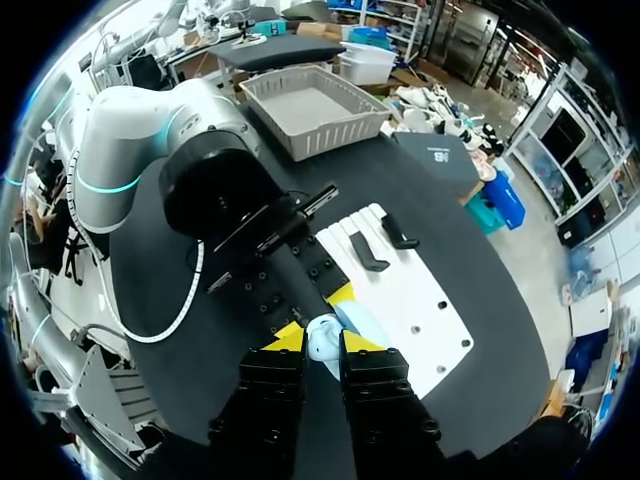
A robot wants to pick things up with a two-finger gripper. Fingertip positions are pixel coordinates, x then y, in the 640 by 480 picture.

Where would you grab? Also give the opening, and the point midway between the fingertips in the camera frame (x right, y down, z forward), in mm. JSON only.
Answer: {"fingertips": [[352, 264], [375, 249]], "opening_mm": 42, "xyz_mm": [57, 9, 298]}

